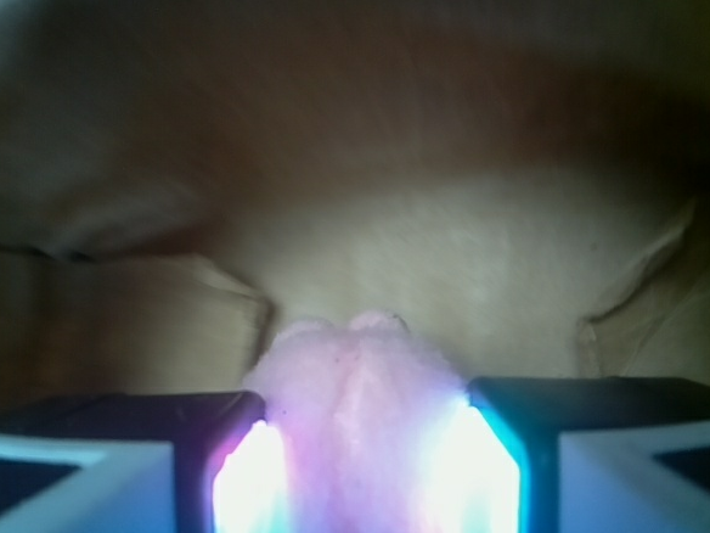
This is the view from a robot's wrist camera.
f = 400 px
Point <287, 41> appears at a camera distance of 100 millimetres.
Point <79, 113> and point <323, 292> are 89 millimetres apart.
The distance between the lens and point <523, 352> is 113 millimetres.
